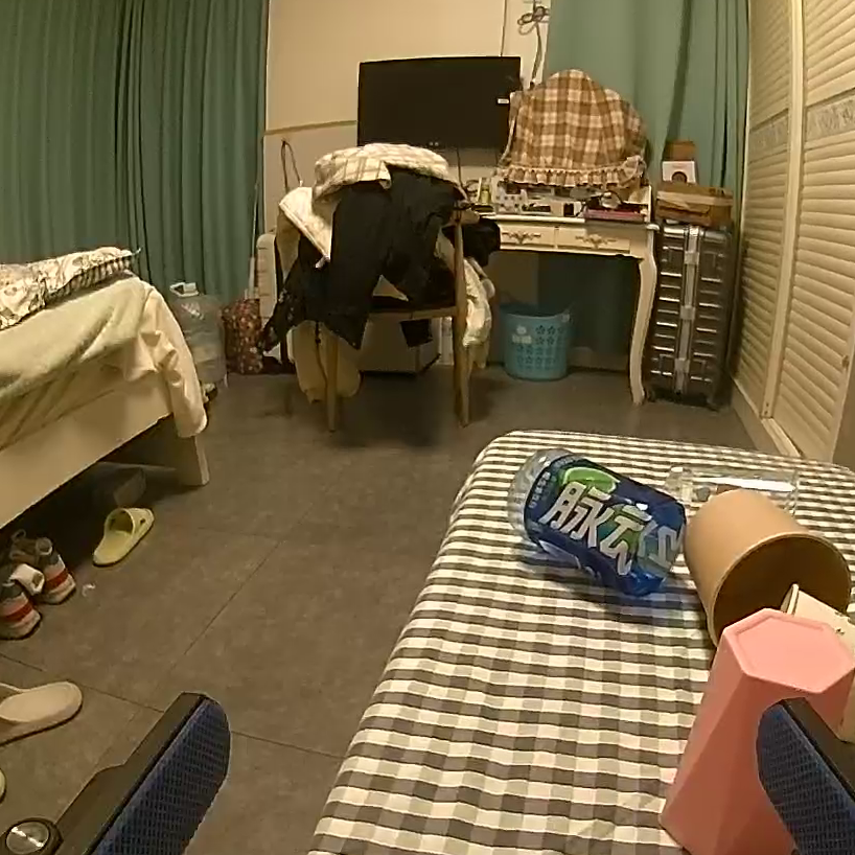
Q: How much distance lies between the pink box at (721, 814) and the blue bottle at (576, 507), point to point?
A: 22.3 cm.
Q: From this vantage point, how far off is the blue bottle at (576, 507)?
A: 40.0 cm.
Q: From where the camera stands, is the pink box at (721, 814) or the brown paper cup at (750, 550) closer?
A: The pink box.
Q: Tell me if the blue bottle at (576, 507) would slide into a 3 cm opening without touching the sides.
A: No.
